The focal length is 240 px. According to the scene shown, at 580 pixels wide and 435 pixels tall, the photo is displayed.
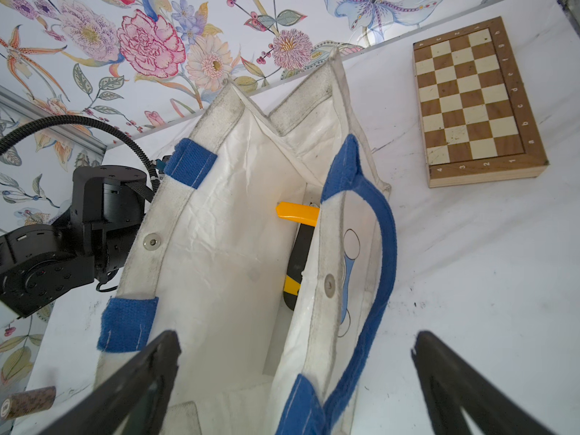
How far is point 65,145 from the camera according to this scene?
2.463 feet

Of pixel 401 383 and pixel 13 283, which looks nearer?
pixel 13 283

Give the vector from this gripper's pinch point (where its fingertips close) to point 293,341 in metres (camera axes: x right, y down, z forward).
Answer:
(0.000, 0.039, 0.087)

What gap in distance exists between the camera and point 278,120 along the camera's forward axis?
0.20 m

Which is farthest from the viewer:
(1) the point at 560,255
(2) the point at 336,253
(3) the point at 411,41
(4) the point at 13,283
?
(3) the point at 411,41

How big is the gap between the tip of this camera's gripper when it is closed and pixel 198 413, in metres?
0.13

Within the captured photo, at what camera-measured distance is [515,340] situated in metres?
0.27

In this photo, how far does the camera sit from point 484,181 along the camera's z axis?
318 millimetres

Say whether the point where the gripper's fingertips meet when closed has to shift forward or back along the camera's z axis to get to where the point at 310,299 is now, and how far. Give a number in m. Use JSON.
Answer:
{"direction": "forward", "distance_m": 0.078}

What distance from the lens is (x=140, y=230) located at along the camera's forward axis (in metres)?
0.23

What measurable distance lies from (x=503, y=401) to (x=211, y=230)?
0.26 meters

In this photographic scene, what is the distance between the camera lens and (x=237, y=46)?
1.710 ft

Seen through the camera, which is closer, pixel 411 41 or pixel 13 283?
pixel 13 283

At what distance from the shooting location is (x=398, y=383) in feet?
0.98

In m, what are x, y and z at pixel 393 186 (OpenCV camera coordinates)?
(0.161, -0.046, 0.373)

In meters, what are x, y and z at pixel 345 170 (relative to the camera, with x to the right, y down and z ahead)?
(0.037, -0.029, 0.160)

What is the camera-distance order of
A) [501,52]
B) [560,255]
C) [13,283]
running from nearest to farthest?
[13,283]
[560,255]
[501,52]

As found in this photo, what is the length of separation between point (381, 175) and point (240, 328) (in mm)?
294

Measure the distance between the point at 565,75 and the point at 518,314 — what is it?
311 millimetres

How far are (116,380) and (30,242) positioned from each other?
0.931 feet

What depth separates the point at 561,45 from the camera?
331 millimetres

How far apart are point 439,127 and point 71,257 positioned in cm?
47.9

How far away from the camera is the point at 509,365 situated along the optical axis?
0.860ft

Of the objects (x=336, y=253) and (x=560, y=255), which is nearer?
(x=336, y=253)

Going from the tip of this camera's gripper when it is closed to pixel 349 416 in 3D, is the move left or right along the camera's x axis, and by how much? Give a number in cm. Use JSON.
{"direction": "right", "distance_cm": 7.1}

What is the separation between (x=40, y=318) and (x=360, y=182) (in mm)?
923

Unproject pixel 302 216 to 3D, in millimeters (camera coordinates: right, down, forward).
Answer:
(19, -2, 368)
